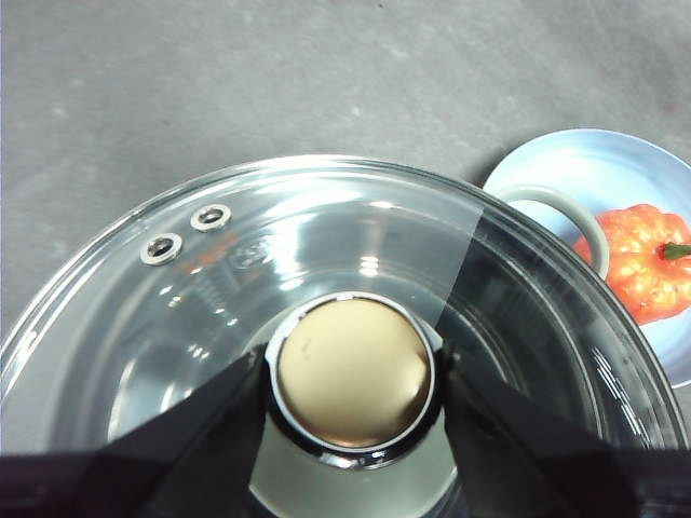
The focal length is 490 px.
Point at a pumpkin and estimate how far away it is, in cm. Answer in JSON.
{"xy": [645, 259], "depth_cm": 32.2}
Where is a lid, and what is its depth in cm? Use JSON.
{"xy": [216, 291], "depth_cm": 21.5}
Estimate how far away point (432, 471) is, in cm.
13.1
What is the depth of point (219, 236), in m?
0.21
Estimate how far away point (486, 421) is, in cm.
9.8
